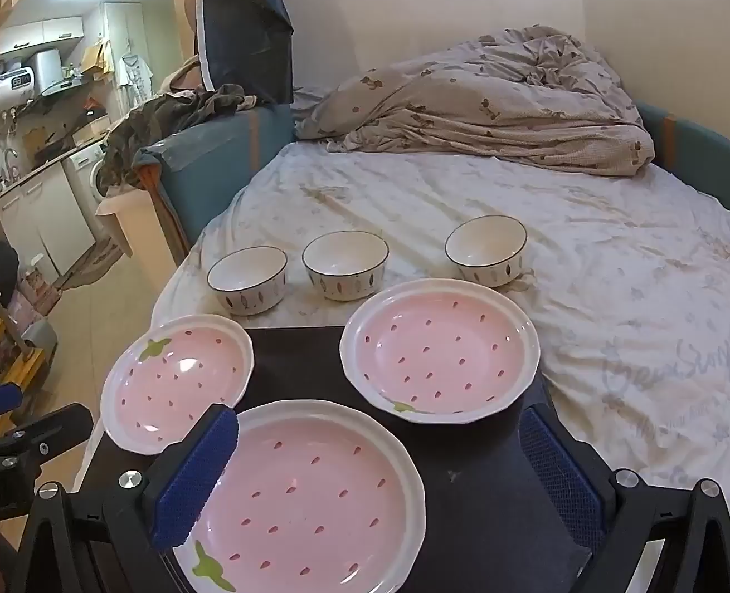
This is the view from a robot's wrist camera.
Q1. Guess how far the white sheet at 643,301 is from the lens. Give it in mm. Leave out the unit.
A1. 346

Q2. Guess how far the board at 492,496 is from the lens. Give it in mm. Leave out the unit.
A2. 222

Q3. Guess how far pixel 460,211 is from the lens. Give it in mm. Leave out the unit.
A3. 585

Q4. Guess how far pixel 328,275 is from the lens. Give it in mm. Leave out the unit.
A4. 407

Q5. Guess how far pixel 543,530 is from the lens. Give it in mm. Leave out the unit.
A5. 188

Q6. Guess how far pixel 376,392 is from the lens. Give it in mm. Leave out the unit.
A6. 297

